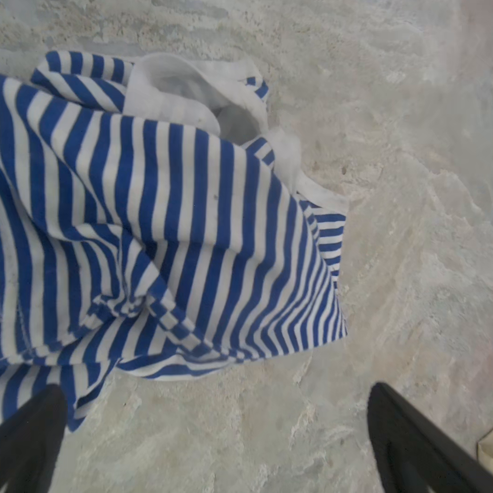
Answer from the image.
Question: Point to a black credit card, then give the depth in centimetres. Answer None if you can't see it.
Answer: None

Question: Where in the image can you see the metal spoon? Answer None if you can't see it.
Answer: None

